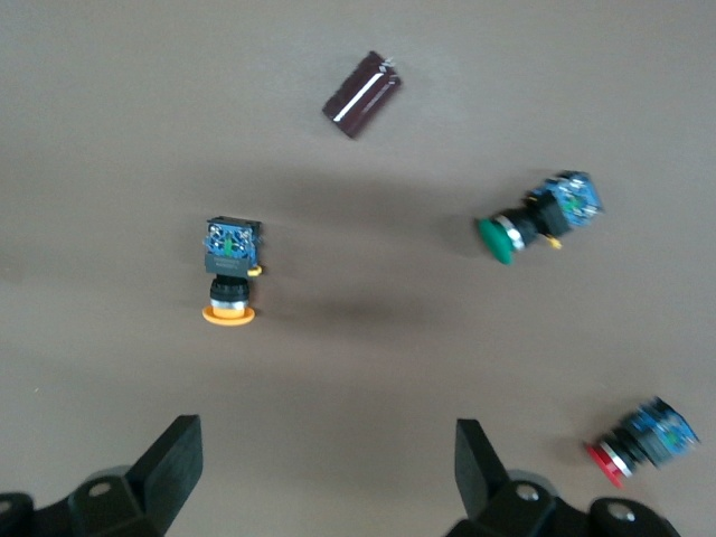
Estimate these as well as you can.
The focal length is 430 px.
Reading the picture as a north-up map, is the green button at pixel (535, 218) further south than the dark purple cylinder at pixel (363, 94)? yes
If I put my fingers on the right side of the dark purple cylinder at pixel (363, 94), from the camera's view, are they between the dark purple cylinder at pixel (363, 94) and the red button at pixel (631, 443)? yes
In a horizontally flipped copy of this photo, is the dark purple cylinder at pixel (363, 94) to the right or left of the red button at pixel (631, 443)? right
